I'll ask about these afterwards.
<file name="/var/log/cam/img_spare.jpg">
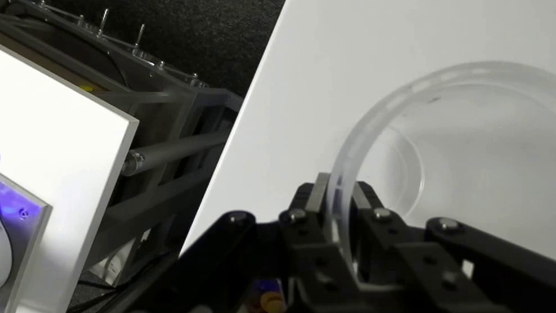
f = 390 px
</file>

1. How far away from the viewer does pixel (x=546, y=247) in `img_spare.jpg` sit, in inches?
approximately 10.5 inches
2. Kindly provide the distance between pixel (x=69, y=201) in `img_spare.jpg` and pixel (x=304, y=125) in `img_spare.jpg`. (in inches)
approximately 16.4 inches
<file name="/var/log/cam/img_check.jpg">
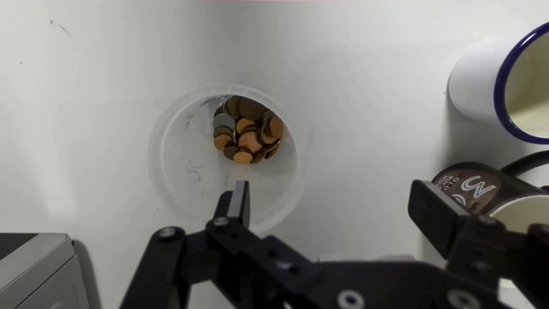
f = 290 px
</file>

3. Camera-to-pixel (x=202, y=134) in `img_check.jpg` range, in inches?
approximately 12.6 inches
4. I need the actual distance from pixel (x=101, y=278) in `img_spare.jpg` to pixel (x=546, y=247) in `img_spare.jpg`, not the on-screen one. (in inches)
approximately 44.3 inches
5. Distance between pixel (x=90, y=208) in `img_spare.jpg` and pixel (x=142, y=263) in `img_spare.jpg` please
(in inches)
approximately 28.2 inches
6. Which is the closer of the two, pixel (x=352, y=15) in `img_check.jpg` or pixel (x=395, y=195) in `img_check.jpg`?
pixel (x=352, y=15) in `img_check.jpg`
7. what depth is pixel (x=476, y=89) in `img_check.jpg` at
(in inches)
approximately 9.9 inches
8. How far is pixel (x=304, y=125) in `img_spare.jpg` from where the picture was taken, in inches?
approximately 12.0 inches
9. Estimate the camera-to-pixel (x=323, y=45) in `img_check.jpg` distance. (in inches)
approximately 11.4 inches
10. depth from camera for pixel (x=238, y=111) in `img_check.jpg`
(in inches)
approximately 11.5 inches
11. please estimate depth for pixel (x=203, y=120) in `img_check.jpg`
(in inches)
approximately 12.5 inches
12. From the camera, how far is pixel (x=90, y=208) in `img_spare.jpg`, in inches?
approximately 21.5 inches
